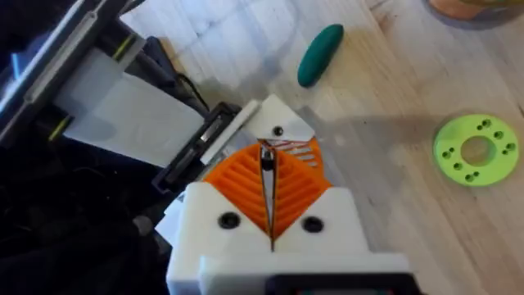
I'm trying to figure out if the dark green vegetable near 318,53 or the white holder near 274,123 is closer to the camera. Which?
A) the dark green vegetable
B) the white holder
B
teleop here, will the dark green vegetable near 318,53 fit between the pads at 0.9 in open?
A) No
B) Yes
A
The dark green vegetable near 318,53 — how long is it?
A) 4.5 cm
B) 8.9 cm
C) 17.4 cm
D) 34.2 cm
B
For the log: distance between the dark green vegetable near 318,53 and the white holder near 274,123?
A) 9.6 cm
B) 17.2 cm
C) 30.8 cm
B
